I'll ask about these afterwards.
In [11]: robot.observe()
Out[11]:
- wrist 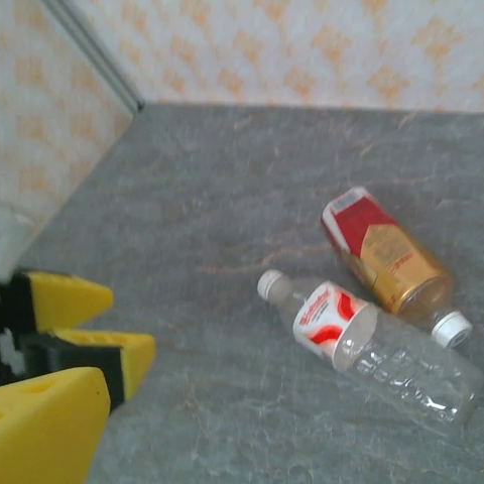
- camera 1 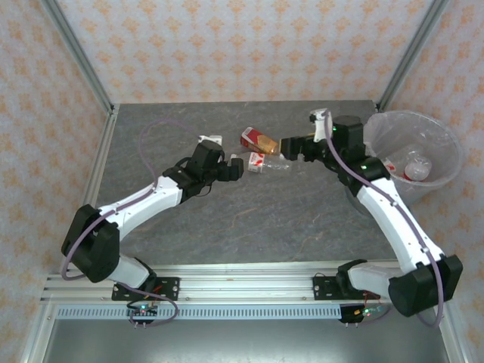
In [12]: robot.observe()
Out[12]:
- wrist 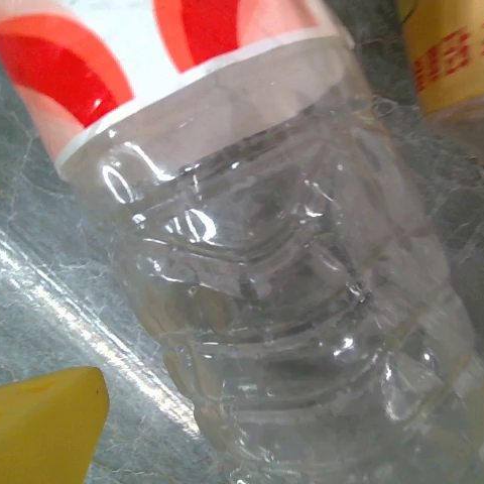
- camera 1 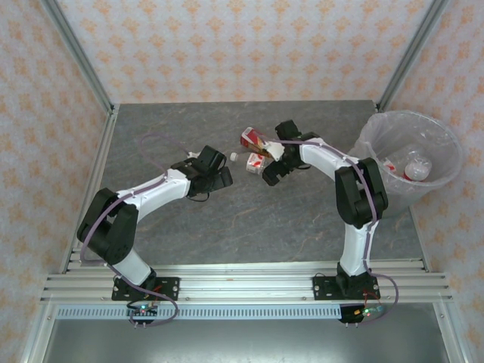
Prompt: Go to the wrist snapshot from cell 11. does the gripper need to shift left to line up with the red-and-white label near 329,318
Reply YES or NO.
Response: NO

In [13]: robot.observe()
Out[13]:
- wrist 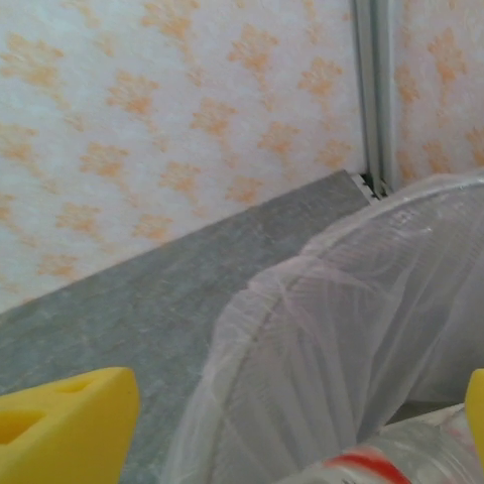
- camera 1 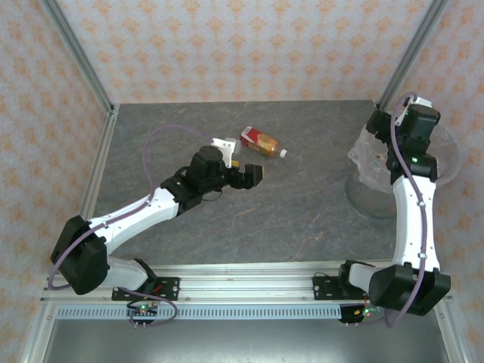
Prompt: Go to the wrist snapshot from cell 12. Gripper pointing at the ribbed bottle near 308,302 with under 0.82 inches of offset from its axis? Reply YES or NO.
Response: YES

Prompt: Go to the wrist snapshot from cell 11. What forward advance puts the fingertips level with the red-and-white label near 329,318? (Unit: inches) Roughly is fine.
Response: 8 inches

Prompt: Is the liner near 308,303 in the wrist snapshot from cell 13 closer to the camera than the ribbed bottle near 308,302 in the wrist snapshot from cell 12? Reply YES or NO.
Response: NO

